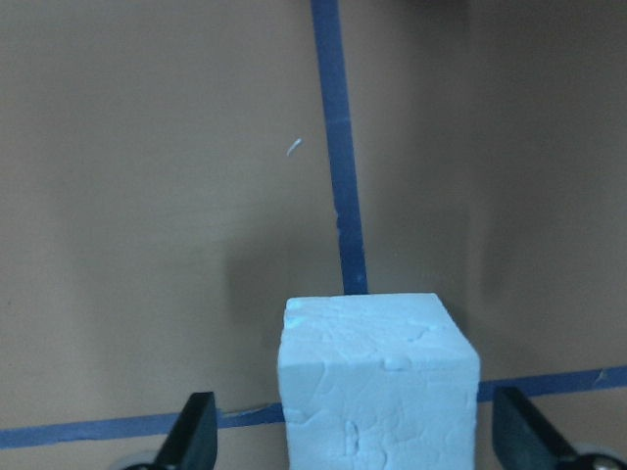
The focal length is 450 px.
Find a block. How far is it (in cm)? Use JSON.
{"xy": [379, 369], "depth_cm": 13.3}
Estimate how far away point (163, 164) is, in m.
0.179
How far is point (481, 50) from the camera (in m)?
0.169
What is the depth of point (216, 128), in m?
0.176
